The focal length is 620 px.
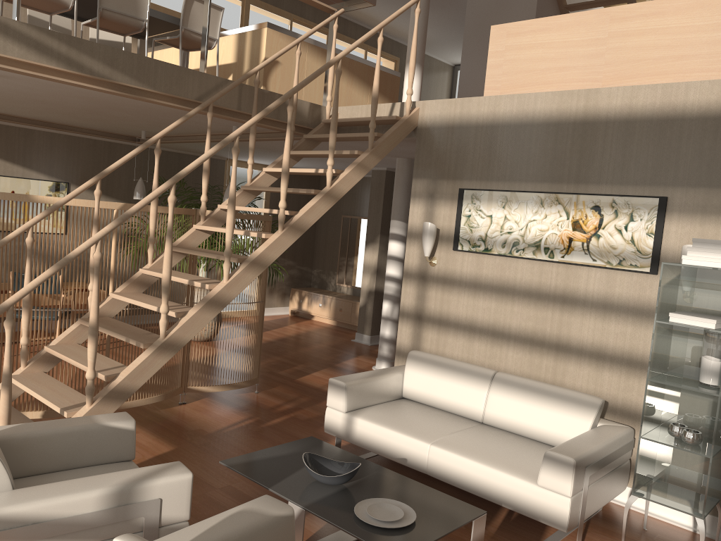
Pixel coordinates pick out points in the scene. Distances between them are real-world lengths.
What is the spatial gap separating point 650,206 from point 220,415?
3.53 metres

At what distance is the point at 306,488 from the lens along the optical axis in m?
3.16

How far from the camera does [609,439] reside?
3522 millimetres

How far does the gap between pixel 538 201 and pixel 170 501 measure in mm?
3147

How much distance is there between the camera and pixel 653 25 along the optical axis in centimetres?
414

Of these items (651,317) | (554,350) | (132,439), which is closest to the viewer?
(132,439)

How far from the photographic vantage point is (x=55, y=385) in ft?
12.5

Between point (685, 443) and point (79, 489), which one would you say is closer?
point (79, 489)

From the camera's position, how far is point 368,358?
7646 mm

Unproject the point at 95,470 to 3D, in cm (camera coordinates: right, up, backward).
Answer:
(-124, -93, -292)

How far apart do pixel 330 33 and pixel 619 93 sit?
2.83 meters

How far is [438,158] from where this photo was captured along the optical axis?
505cm

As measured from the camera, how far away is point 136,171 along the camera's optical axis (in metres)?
8.21

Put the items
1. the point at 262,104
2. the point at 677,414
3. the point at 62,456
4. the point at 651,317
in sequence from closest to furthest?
1. the point at 62,456
2. the point at 677,414
3. the point at 651,317
4. the point at 262,104

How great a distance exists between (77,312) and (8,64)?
13.1ft

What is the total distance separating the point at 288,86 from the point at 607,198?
3.89m

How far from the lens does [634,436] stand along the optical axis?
4.02 m

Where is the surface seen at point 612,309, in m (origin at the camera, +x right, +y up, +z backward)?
(1.66, -0.26, -4.12)

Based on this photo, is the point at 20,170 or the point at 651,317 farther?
the point at 20,170

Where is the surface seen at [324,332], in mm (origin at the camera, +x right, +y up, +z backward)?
(-522, -904, -9160)

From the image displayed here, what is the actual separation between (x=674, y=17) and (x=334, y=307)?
21.4 ft

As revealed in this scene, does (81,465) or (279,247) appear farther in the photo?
(279,247)

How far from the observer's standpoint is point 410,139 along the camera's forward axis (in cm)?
537
